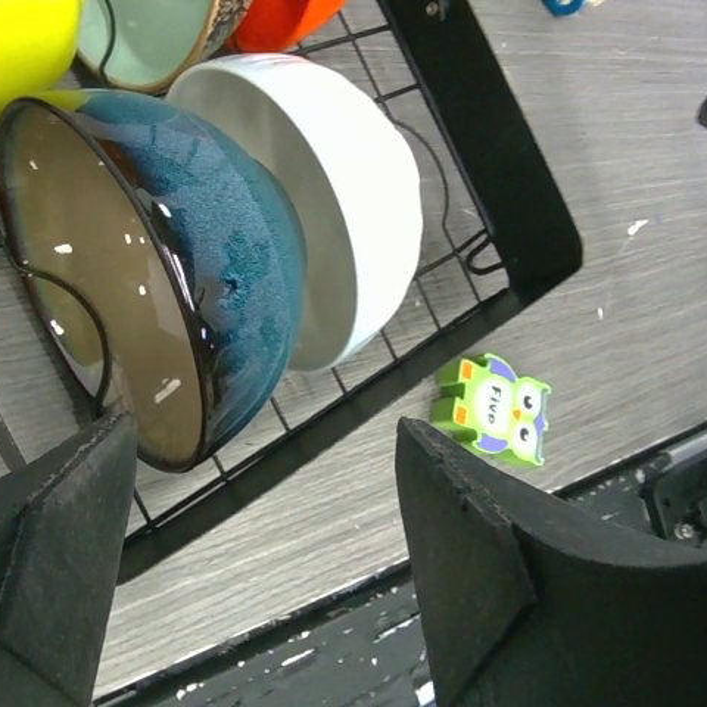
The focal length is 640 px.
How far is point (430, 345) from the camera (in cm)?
33.3
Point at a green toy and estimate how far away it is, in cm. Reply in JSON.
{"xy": [488, 411], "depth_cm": 34.3}
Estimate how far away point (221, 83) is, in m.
0.204
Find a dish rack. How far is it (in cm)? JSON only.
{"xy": [523, 229], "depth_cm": 33.6}
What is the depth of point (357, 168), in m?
0.191
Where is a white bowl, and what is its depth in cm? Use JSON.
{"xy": [289, 109], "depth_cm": 18.6}
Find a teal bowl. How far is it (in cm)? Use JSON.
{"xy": [150, 217], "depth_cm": 14.9}
